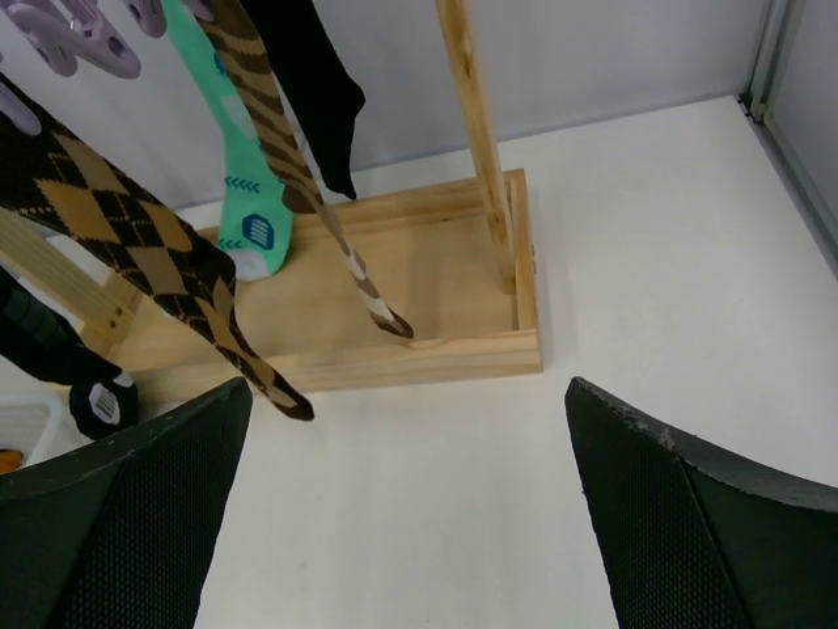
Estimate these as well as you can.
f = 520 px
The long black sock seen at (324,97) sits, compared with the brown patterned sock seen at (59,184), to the right in the photo.
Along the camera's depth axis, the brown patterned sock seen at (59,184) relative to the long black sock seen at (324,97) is closer.
